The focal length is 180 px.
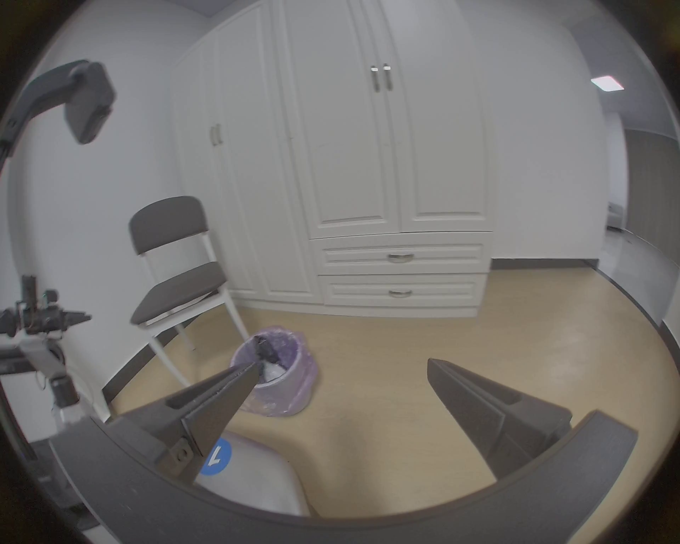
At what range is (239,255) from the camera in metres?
0.982

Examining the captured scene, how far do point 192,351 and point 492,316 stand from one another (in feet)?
5.453

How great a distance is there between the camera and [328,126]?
1.911 feet

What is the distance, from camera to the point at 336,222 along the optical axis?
0.758 meters

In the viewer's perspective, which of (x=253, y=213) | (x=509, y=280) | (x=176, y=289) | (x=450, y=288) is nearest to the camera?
(x=176, y=289)

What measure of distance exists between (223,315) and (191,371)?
50.3 cm

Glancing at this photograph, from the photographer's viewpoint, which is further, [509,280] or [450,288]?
[509,280]

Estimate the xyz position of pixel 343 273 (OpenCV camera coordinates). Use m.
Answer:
(0.018, 0.008, 0.861)

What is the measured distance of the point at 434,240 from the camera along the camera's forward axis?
68.0cm

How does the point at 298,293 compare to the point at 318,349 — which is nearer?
the point at 318,349

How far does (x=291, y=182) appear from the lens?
72.1 cm

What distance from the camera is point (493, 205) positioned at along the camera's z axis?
55.4 cm

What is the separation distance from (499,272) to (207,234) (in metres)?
1.920

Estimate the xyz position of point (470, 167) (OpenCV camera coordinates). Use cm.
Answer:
(47.4, -37.9, 52.4)

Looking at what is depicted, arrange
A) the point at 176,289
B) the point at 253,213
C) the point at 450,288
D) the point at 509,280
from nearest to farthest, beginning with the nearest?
the point at 176,289
the point at 450,288
the point at 253,213
the point at 509,280

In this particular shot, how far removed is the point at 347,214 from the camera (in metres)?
0.731

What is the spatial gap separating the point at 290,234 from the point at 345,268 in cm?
30.5

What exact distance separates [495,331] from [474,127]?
866 millimetres

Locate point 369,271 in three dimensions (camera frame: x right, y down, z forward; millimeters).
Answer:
(135, -4, 817)

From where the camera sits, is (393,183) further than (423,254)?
No

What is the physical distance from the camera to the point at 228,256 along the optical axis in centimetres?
101.3

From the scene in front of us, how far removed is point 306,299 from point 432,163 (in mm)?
873

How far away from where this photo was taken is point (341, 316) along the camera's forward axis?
1.002 metres
